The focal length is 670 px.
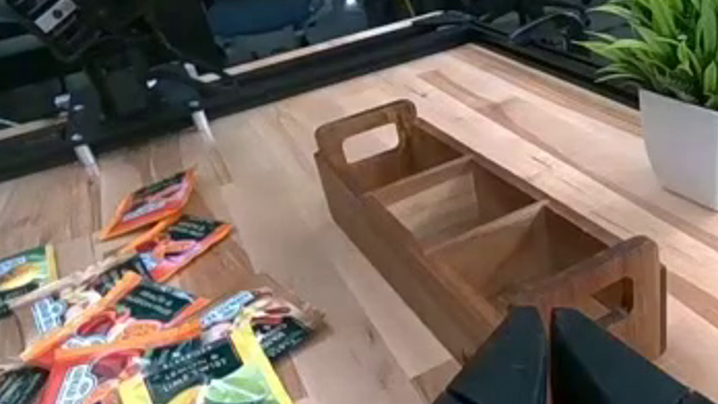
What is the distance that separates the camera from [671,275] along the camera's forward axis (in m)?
0.326

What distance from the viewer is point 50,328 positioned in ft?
1.380

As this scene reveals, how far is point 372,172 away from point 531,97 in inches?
7.88

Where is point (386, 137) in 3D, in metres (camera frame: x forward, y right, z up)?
(0.579, 0.026, 0.055)

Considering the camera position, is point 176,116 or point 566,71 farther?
point 176,116

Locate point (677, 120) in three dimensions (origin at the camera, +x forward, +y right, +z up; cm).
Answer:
(35.2, 18.0, 4.7)

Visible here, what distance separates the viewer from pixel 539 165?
1.537 ft

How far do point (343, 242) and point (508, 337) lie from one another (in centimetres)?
35.2

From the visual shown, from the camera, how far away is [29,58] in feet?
3.196

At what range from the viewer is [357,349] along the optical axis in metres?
0.340

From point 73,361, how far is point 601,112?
1.328ft

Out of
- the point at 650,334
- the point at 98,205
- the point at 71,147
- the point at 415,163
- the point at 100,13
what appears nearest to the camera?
the point at 650,334

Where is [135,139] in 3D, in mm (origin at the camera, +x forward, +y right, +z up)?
(696, -209, 60)

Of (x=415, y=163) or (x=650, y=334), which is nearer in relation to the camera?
(x=650, y=334)

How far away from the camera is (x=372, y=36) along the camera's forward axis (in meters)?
0.825

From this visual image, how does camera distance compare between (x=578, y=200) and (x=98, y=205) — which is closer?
(x=578, y=200)

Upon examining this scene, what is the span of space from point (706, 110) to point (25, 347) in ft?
1.317

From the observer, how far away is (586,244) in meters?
0.298

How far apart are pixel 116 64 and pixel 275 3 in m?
2.533

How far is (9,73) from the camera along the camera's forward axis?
0.981 meters

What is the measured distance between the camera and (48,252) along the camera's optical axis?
51.6 cm

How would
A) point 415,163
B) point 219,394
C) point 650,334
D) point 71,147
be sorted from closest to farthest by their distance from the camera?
1. point 650,334
2. point 219,394
3. point 415,163
4. point 71,147
